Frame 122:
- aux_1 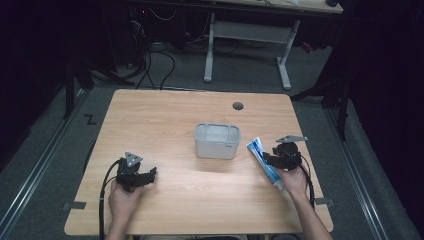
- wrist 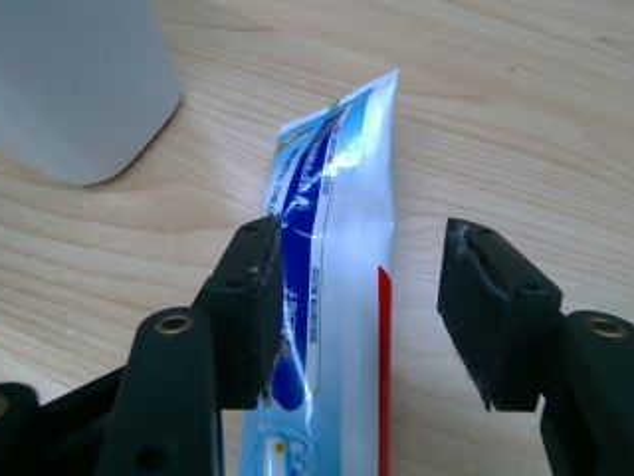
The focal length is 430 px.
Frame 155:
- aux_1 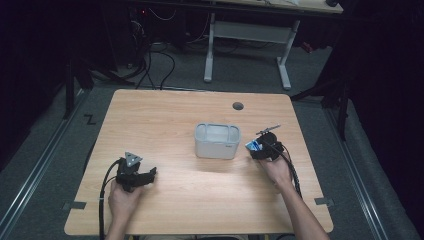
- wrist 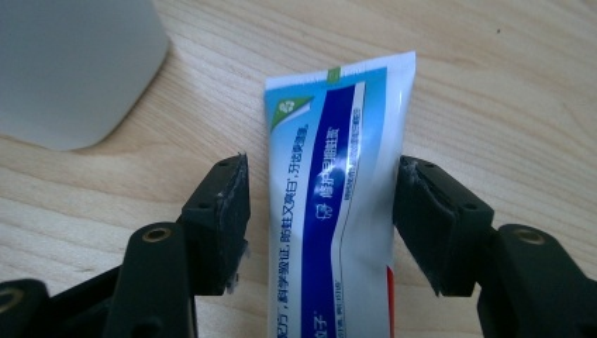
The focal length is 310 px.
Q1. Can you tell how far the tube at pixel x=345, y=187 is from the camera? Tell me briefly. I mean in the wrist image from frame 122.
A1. Somewhere near 14.1 centimeters.

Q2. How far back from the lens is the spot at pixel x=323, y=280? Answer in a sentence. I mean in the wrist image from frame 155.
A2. It's about 8.9 centimeters away.

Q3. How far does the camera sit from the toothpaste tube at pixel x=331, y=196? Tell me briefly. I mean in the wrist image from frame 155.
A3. Looks like 9.4 centimeters.

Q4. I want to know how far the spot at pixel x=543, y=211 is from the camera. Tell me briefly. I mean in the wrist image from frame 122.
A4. Approximately 17.1 centimeters.

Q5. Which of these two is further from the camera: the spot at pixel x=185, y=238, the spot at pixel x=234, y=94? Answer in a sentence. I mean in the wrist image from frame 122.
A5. The spot at pixel x=234, y=94 is more distant.

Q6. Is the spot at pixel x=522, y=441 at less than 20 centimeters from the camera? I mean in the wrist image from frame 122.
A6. Yes.

